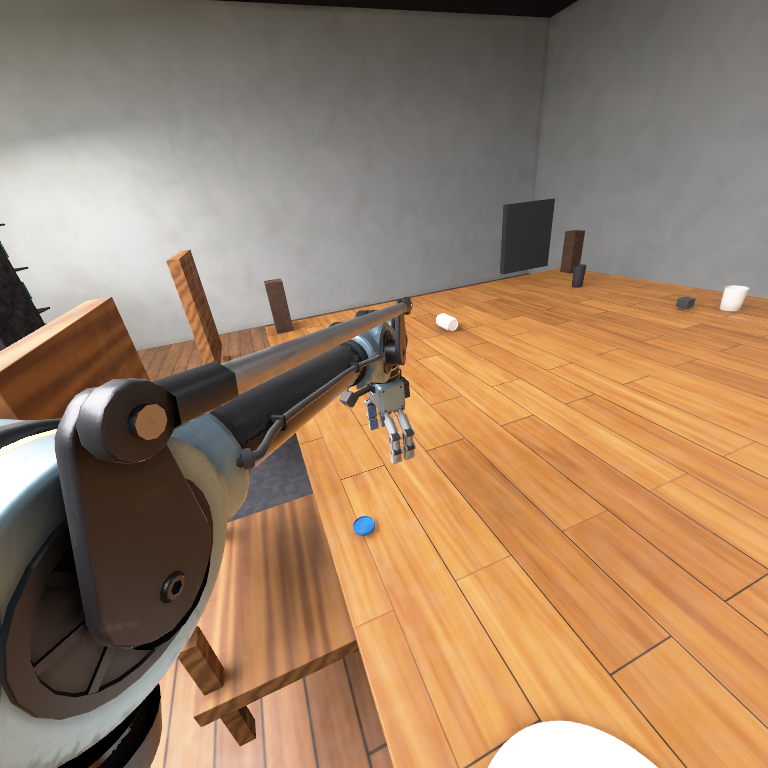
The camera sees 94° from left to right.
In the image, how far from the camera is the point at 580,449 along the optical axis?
89.7cm

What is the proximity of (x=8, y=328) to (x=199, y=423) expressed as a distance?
2673 mm

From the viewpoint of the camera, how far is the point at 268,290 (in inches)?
73.67

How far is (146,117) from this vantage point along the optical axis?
3.668m

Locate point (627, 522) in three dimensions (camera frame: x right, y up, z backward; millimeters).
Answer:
(481, -273, -697)

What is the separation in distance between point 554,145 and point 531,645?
20.898 ft

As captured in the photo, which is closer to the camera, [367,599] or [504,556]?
[367,599]

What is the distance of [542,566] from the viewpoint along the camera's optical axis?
63.4cm

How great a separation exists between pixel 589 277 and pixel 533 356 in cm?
143.5

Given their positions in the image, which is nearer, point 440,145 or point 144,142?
point 144,142

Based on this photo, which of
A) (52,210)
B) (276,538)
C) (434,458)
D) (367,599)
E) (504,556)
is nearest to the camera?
(367,599)

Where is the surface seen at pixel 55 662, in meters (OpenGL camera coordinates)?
(-0.105, -0.089, -0.112)

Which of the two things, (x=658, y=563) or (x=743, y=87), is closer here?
(x=658, y=563)

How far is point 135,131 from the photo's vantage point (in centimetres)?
368.0

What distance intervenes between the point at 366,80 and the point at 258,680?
550.3cm

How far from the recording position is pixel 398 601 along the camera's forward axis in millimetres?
605

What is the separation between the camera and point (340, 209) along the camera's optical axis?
4.694 metres

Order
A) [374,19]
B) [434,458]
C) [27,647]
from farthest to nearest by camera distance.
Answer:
1. [374,19]
2. [434,458]
3. [27,647]

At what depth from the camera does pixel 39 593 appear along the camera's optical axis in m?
0.106

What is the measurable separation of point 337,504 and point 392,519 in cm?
13.7

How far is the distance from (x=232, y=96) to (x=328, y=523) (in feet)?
15.947

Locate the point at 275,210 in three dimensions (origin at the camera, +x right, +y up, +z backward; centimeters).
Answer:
(-136.1, 217.6, -442.7)

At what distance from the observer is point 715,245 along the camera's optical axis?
11.999 feet
